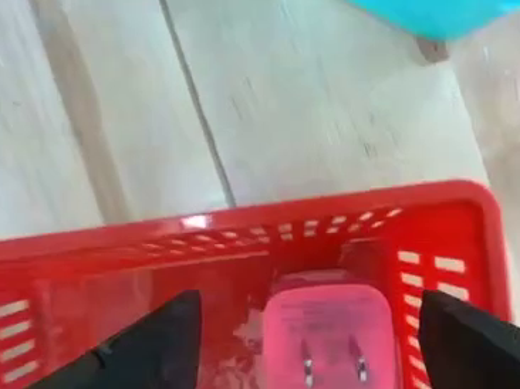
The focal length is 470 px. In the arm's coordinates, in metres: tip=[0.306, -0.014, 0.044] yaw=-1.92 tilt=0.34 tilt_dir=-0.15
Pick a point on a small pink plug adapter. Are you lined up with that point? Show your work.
Small pink plug adapter: pixel (328, 348)
Where the gripper would land: (319, 303)
Gap right in the picture ≈ 0.002 m
Gap up in the picture ≈ -0.012 m
Picture right, in the arm's axes = (cos(yaw), sin(yaw)) = (cos(-1.92), sin(-1.92)) = (-0.342, -0.940)
Picture up, in the arm's axes = (-sin(yaw), cos(yaw)) = (0.940, -0.342)
Move = gap right * picture right + gap up * picture up = 0.002 * (-0.342, -0.940) + (-0.012) * (0.940, -0.342) = (-0.012, 0.002) m
New position = tip + move = (0.306, -0.014) + (-0.012, 0.002) = (0.294, -0.012) m
Distance to move = sqrt((-0.012)^2 + 0.002^2) = 0.012 m
Lined up (within 0.02 m)? 0.012 < 0.02, so yes
